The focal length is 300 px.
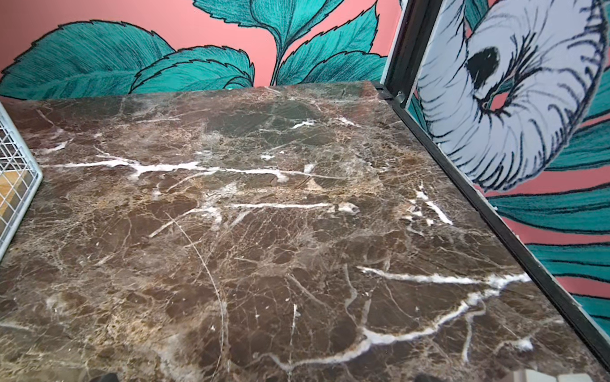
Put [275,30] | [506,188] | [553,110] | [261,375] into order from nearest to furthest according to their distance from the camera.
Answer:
[261,375]
[553,110]
[506,188]
[275,30]

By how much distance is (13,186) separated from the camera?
0.701 feet

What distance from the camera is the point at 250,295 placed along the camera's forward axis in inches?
7.57

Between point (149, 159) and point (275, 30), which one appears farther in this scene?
point (275, 30)

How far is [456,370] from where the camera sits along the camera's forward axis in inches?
7.01

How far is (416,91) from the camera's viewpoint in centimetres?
48.2

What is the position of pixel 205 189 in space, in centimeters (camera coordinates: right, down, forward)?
(-8.9, -0.1, 25.8)

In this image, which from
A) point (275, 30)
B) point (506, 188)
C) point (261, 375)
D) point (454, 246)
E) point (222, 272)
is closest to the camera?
point (261, 375)

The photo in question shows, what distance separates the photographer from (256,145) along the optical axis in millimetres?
312

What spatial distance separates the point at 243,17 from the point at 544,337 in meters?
0.414

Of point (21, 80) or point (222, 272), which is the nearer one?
point (222, 272)

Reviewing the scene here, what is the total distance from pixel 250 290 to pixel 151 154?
17.5cm

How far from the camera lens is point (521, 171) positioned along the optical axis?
0.329m

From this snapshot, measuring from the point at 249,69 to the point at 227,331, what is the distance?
35.4cm

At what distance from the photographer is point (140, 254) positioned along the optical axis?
0.202 meters

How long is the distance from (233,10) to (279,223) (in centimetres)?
28.4

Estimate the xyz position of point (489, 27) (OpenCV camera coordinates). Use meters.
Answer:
(0.187, -0.155, 0.360)

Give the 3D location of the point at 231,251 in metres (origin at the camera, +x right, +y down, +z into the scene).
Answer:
(-0.055, 0.042, 0.215)

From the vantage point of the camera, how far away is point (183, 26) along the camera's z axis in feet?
1.245

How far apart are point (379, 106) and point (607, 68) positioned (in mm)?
184

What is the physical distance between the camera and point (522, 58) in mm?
327

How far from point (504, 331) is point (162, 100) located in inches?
15.08

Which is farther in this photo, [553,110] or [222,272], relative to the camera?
[553,110]
